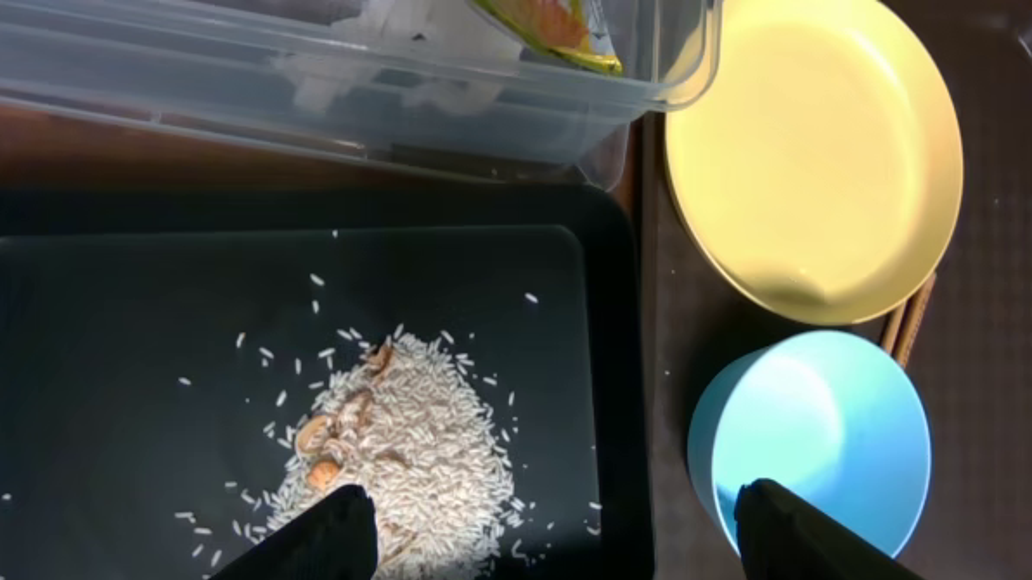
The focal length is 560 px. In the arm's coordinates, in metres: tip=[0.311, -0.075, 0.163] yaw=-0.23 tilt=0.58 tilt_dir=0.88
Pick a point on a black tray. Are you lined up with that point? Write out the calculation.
Black tray: pixel (137, 276)
Where the gripper would land: (445, 408)
Offset right in the image ≈ -0.125 m
Offset up in the image ≈ 0.055 m
Image right, in the arm's axes = (cos(yaw), sin(yaw)) = (cos(-0.23), sin(-0.23)) = (0.974, -0.228)
Image up, in the arm's axes = (-sin(yaw), cos(yaw)) = (0.228, 0.974)
Move = offset right × image right + offset up × image up = -0.125 × (0.974, -0.228) + 0.055 × (0.228, 0.974) = (-0.109, 0.082) m
New position = tip + move = (0.311, -0.075) + (-0.109, 0.082) = (0.202, 0.007) m
Distance to move = √((-0.109)² + 0.082²) = 0.136 m
Lined up (within 0.02 m)? 0.136 ≥ 0.02, so no
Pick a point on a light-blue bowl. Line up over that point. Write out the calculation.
Light-blue bowl: pixel (811, 421)
Where the gripper would land: (445, 408)
Offset right in the image ≈ 0.187 m
Offset up in the image ≈ -0.010 m
Image right, in the arm's axes = (cos(yaw), sin(yaw)) = (cos(-0.23), sin(-0.23)) = (0.974, -0.228)
Image up, in the arm's axes = (-sin(yaw), cos(yaw)) = (0.228, 0.974)
Move = offset right × image right + offset up × image up = 0.187 × (0.974, -0.228) + (-0.010) × (0.228, 0.974) = (0.180, -0.052) m
New position = tip + move = (0.311, -0.075) + (0.180, -0.052) = (0.491, -0.127) m
Distance to move = √(0.180² + (-0.052)²) = 0.187 m
Lined up before moving (within 0.02 m)? 0.187 ≥ 0.02, so no
